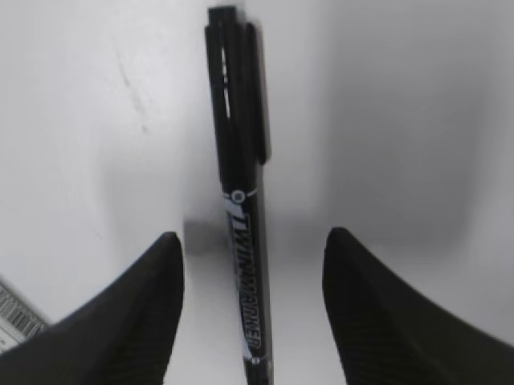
To line the gripper up with the black pen, it needs to move 0.5 cm left.
The photo places the black pen at a depth of 9.6 cm.
For the arm to point straight at the black pen, its up/down shift in the gripper's own frame is 6.1 cm up.
